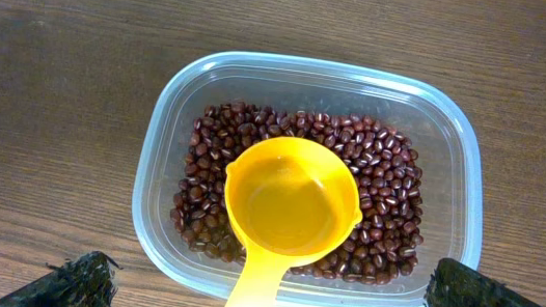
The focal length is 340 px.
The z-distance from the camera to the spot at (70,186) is 22.2 cm.
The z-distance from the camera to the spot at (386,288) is 16.6 cm.
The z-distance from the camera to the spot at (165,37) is 25.5 cm.
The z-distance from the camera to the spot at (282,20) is 26.4 cm.
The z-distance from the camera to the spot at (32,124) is 23.2 cm.
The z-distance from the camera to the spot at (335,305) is 14.4 cm.
